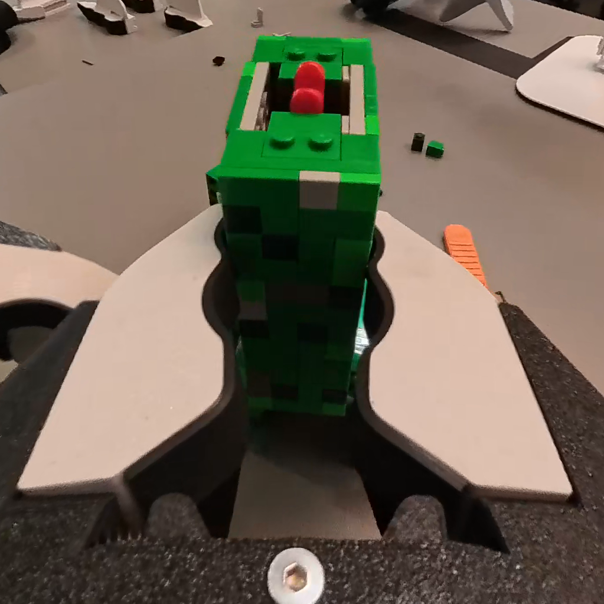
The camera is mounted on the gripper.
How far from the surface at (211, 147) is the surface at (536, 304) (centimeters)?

23.6

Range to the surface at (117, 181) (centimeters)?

31.1

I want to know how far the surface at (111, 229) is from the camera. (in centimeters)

28.4

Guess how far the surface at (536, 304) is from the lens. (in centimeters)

25.3

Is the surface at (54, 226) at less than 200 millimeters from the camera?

No.

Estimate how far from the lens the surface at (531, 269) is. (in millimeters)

267

